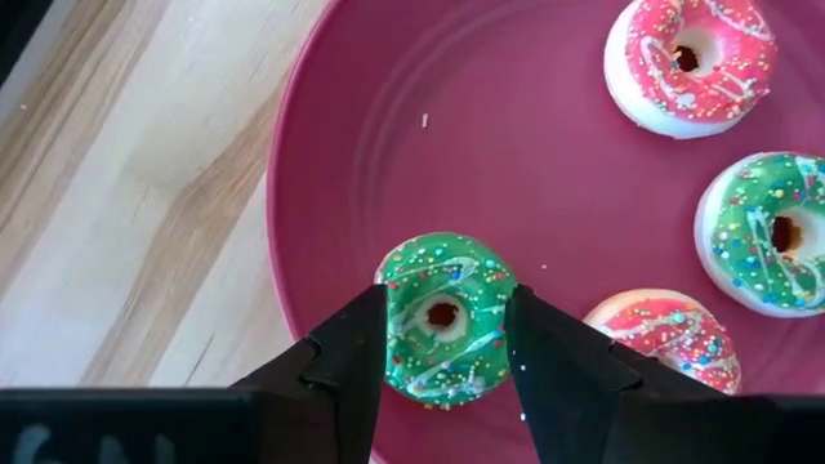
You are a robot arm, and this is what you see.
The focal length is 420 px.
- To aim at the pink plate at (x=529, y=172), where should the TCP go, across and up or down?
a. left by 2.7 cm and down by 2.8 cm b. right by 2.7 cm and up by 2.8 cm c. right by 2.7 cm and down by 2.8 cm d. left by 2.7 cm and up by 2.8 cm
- b.
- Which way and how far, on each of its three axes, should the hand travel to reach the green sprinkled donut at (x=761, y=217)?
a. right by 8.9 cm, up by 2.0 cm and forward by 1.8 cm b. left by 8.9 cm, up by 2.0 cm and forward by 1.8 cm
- a.
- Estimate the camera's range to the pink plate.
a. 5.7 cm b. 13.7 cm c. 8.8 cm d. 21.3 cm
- b.
